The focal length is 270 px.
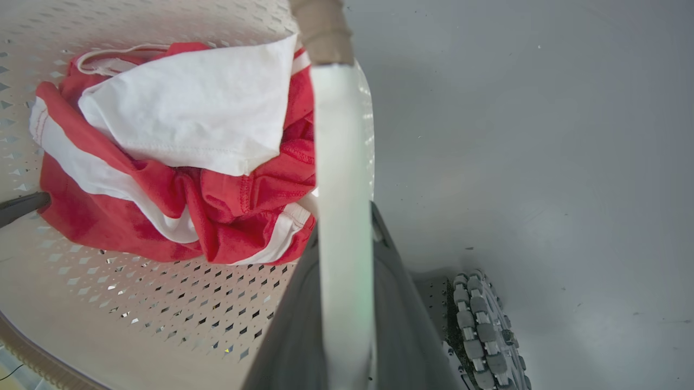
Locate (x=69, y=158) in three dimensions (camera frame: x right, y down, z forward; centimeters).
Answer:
(-20.7, -2.5, 19.4)

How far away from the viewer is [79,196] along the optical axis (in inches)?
8.79

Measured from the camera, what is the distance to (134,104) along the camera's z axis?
17.7 cm

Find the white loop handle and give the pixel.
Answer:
(341, 162)

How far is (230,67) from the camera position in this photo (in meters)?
0.167

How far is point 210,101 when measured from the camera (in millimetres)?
171

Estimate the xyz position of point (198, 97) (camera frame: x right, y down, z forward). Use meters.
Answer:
(-0.094, -0.061, 0.171)

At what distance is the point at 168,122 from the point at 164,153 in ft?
0.074

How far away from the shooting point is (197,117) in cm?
17.5

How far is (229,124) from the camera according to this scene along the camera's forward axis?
176 mm

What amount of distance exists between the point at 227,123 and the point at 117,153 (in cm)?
8.2

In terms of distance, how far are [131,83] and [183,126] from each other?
0.046m

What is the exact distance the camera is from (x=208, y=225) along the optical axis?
200mm

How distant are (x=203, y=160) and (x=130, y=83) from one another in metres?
0.068

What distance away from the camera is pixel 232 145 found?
0.181 metres
